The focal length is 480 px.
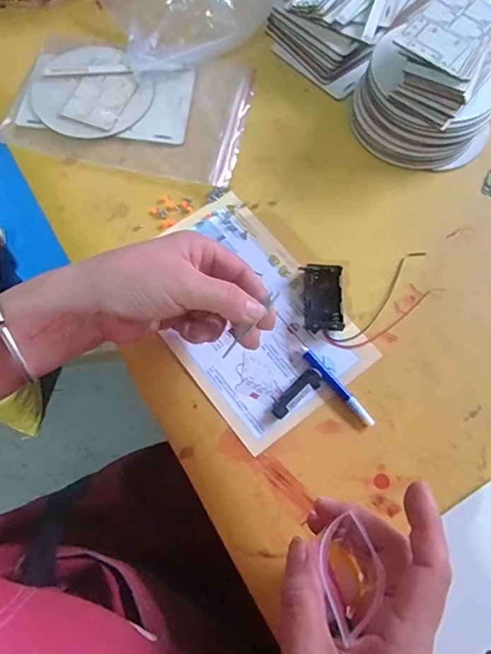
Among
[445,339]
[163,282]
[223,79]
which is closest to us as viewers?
[163,282]

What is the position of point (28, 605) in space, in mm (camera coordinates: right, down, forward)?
(-114, 146, 238)

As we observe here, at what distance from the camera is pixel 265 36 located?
0.530 meters

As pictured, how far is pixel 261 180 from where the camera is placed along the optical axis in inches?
18.62

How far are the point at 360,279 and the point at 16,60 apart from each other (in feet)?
1.545

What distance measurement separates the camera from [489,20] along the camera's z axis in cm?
45.4

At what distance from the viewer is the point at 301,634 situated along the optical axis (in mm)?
250

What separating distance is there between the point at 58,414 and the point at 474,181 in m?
0.980

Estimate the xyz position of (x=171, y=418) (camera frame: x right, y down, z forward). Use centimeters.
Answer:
(-6.1, 7.6, 39.1)

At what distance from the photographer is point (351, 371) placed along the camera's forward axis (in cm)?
40.9

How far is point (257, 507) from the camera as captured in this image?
0.367 metres

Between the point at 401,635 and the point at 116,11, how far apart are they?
618mm

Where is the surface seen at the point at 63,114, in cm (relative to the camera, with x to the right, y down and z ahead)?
(-18.2, -21.1, 47.8)

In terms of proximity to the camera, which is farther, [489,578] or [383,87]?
[383,87]

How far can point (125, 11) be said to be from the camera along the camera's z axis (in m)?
0.527

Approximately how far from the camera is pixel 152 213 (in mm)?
454

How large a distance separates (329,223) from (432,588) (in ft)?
1.023

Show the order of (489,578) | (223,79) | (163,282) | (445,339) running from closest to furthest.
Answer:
(163,282), (489,578), (445,339), (223,79)

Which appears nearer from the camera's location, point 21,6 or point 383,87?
point 383,87

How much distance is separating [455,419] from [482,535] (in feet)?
0.288

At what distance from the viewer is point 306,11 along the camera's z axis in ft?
1.616

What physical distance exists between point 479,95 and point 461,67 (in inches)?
2.07

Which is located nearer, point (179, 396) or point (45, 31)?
point (179, 396)
